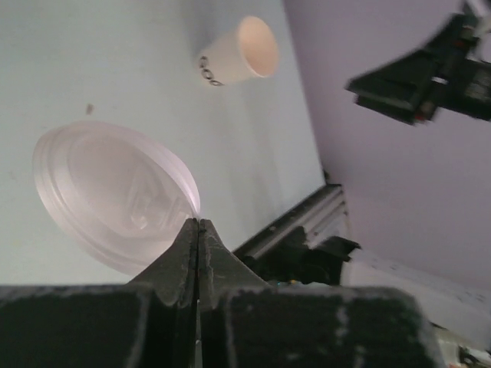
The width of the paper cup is 3.0 inches.
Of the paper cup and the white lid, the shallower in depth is the white lid.
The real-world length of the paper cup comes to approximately 4.8 inches.
